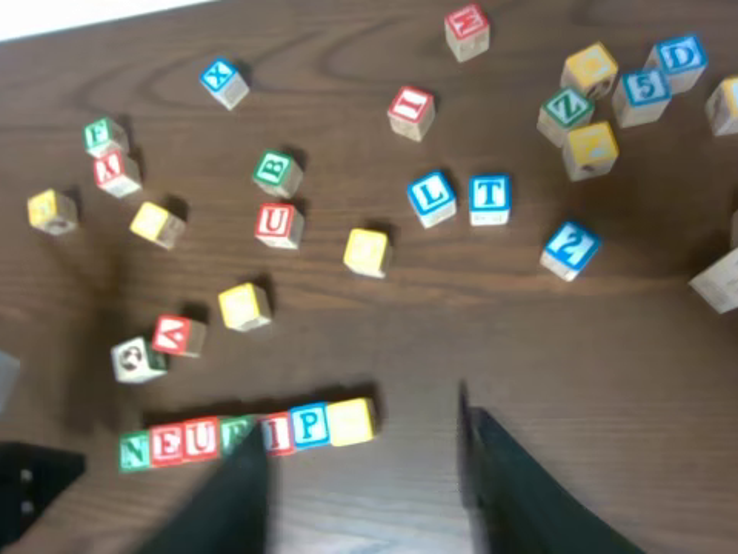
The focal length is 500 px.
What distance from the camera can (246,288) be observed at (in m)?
0.413

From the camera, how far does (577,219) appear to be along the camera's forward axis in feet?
1.317

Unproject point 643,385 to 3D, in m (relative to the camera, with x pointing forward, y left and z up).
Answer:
(0.363, -0.198, -0.078)

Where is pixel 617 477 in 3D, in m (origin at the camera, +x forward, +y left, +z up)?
(0.352, -0.174, -0.141)

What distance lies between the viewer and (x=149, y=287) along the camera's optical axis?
1.536 ft

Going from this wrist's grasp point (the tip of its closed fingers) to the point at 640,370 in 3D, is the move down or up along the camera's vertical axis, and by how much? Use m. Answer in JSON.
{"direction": "down", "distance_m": 0.033}

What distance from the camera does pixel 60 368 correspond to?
0.467m

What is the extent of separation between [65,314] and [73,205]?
113 mm

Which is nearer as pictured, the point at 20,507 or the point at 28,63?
the point at 20,507

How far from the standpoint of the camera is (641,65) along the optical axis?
42.2 cm

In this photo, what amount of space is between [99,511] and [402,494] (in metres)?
0.265

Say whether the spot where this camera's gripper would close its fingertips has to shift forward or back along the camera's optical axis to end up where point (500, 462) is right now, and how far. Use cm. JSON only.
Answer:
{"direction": "back", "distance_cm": 2.1}

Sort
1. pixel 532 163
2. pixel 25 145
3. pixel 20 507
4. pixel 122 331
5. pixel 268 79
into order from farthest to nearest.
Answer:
pixel 25 145 > pixel 268 79 > pixel 122 331 > pixel 532 163 > pixel 20 507

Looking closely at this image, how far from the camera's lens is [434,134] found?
446 mm

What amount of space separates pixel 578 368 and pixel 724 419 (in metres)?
0.099

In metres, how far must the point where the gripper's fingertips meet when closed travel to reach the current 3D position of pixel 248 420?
0.320

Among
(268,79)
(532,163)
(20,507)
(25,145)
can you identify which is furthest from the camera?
(25,145)

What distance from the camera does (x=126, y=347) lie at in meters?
0.424

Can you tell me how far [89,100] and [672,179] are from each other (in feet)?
1.908

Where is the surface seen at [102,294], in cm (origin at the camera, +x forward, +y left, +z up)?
(47.8, 25.9, -1.7)

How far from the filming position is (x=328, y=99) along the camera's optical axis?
479 millimetres

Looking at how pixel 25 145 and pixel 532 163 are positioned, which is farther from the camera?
pixel 25 145

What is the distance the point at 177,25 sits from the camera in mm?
544

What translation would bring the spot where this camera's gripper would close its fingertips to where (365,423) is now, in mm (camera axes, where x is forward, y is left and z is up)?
(273, 1, -74)

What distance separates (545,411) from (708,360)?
0.391 ft

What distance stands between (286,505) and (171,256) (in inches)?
9.78
